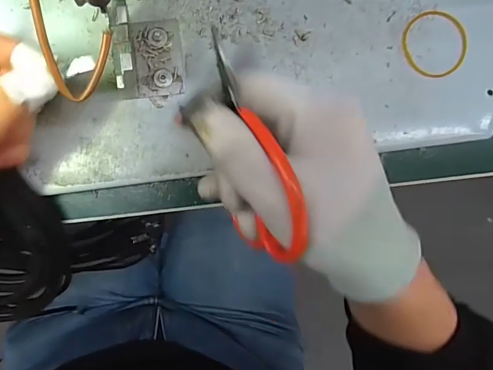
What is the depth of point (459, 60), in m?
0.27
